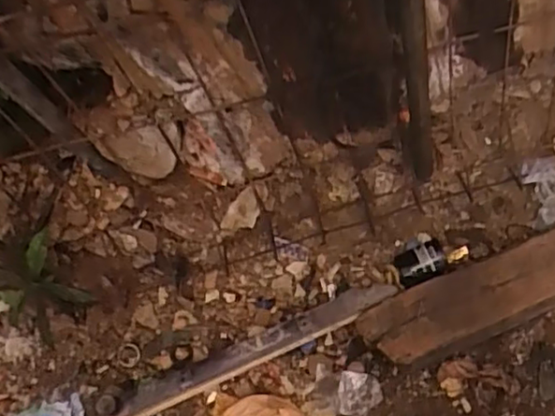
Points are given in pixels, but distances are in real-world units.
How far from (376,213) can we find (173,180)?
1.174 ft

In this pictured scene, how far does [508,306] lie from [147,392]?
0.616m

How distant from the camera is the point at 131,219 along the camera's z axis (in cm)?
108.7

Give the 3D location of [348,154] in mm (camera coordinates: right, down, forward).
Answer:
(119, -88, 1046)

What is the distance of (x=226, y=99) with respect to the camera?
36.74 inches

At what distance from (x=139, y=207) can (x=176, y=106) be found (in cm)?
22.4

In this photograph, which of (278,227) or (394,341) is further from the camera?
(278,227)

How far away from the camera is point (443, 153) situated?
109.7 cm

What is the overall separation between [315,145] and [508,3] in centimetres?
36.7

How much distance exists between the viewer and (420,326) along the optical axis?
3.321 ft

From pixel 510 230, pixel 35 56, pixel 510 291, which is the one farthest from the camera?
pixel 510 230

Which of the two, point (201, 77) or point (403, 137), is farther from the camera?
point (403, 137)

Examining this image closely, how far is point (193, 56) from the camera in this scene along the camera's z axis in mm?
859

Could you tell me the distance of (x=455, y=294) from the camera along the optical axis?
1.023 metres

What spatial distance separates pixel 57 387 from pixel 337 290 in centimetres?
51.3

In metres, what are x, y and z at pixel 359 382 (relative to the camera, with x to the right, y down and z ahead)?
(0.139, 0.295, 1.047)

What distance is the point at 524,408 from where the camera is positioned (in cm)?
99.8

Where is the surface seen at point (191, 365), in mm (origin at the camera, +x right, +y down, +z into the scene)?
(-143, 269, 1091)

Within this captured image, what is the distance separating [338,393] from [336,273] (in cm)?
21.1

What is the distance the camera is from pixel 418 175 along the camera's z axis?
3.628ft

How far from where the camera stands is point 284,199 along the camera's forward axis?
1.176 m

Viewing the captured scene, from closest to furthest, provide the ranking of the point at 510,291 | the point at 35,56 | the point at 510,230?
the point at 35,56, the point at 510,291, the point at 510,230

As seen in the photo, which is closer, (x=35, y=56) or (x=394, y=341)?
(x=35, y=56)
